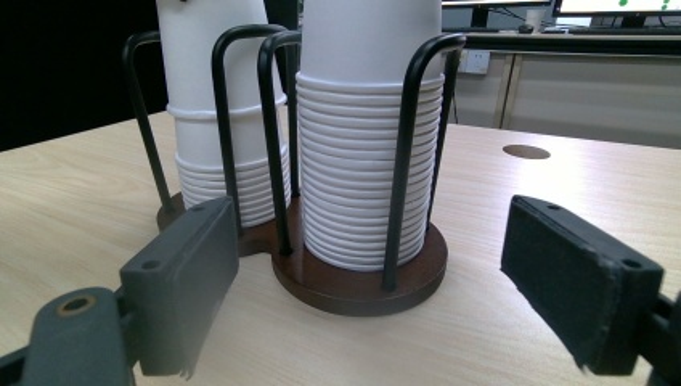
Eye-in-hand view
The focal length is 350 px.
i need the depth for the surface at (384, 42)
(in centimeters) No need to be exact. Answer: 14 centimeters
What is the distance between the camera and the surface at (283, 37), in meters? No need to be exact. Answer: 0.17 meters
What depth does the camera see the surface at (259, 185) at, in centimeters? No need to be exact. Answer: 22 centimeters
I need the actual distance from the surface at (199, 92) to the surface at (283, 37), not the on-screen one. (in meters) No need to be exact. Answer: 0.06 meters
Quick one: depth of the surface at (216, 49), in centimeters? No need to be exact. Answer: 18 centimeters
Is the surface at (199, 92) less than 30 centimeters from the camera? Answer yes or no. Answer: yes
